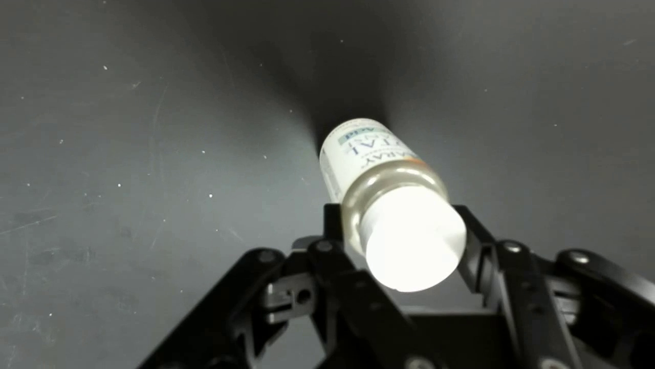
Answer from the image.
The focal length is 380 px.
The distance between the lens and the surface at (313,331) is 314 millimeters.
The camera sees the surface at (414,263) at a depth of 148 millimeters.
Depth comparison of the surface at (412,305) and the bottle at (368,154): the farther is the surface at (412,305).
